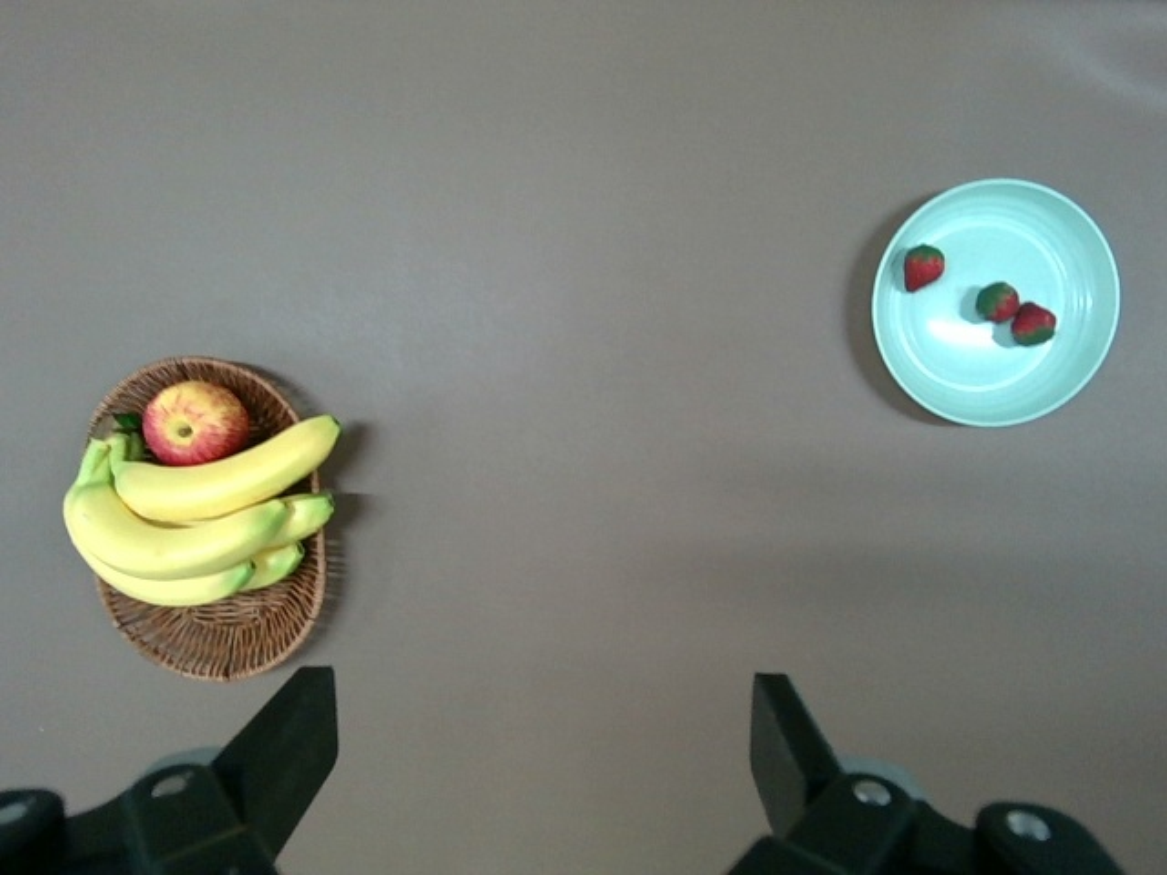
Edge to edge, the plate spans one hundred ninety-eight millimetres.
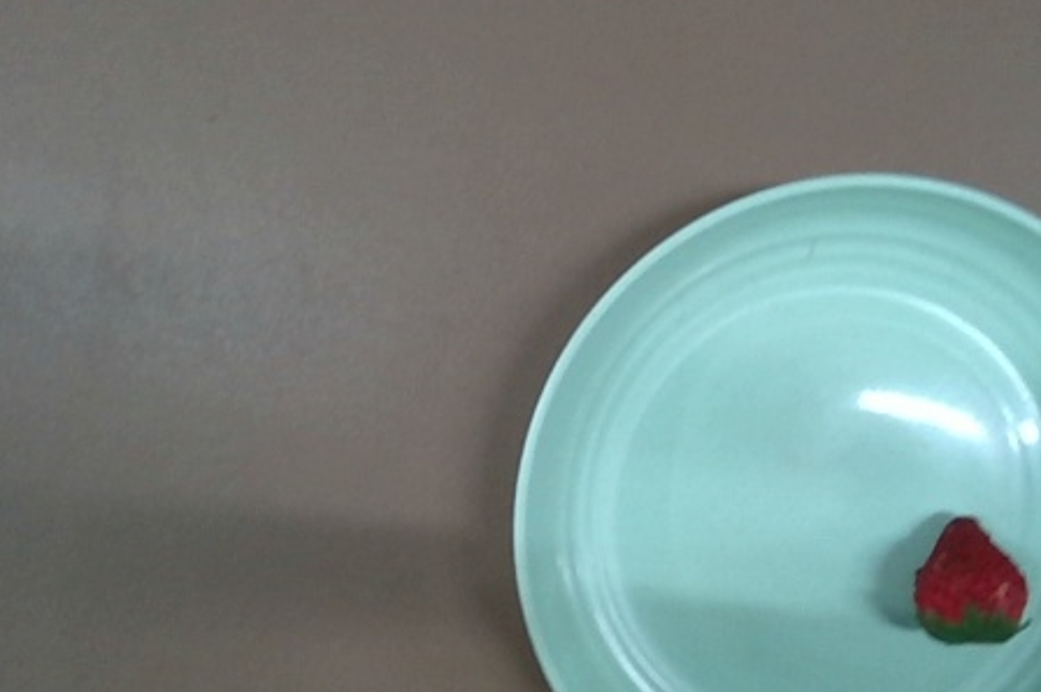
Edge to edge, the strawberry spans thirty-one millimetres.
